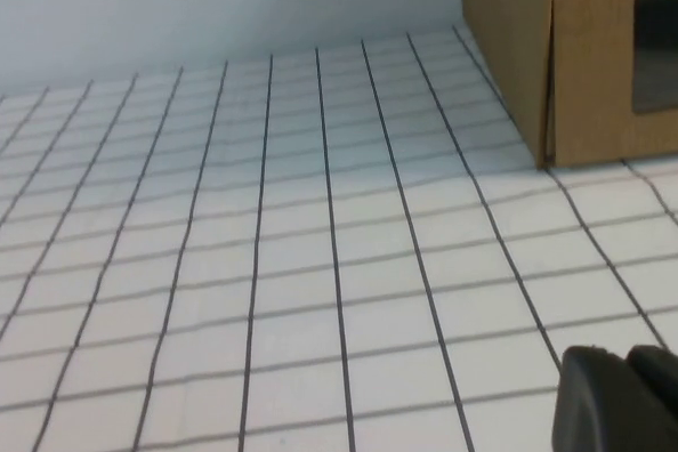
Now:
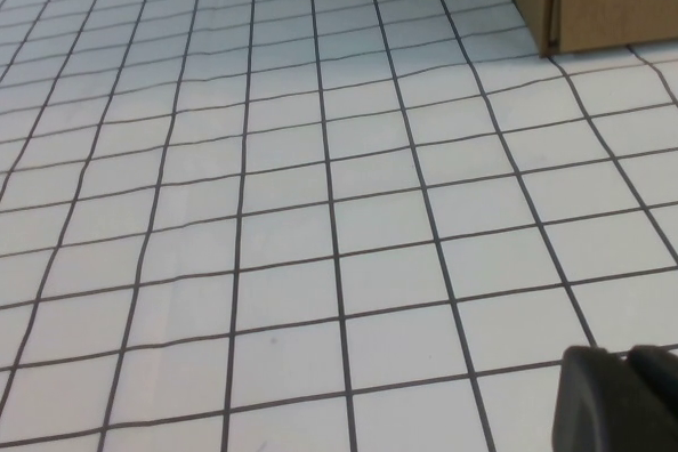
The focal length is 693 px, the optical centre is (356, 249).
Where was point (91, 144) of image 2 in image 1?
[110, 249]
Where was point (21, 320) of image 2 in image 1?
[36, 419]
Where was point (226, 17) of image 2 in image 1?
[242, 130]
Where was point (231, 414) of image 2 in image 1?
out of view
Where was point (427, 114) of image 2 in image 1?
[431, 222]
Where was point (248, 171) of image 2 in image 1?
[259, 276]
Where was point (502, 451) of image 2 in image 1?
out of view
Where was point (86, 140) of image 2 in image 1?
[105, 245]
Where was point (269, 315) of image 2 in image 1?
[279, 417]
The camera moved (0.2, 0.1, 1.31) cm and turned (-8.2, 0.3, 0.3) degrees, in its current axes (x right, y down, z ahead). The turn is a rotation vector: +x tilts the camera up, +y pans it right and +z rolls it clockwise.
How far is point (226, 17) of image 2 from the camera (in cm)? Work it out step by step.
In image 1: (242, 130)
Lens distortion: small
Corrected for the turn = (242, 130) rotated by (8.2, -0.3, -0.3) degrees = (233, 25)
Parallax in y = 25 - 17 = 8 px, too small to triangulate
Estimated depth ≈ 53.2 cm
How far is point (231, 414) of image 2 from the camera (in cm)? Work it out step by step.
In image 1: out of view, so can't triangulate
Estimated depth ≈ 26.4 cm
